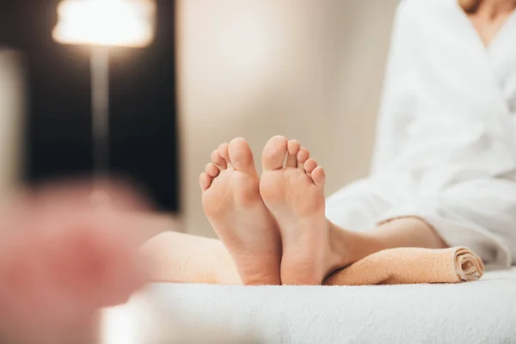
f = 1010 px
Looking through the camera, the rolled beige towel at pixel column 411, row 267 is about 1.67 m away.
